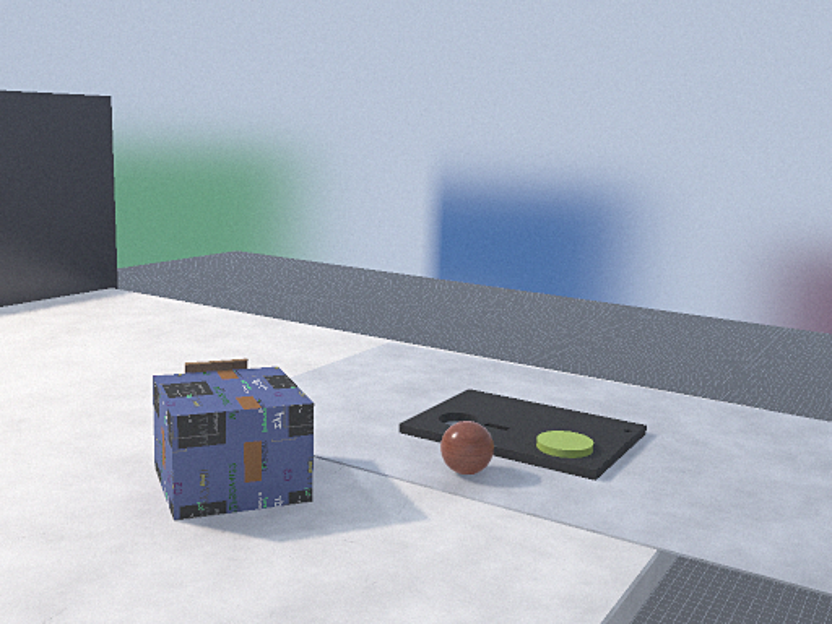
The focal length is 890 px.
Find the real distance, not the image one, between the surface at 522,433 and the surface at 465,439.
11.1cm

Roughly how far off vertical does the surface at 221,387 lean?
90 degrees

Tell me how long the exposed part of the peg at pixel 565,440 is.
0.7cm

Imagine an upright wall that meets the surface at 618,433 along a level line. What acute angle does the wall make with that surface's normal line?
1 degree

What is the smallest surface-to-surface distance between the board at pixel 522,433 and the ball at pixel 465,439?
2.8cm

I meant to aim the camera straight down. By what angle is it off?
78 degrees

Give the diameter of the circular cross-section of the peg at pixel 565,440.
4.8cm

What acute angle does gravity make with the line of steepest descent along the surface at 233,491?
0 degrees

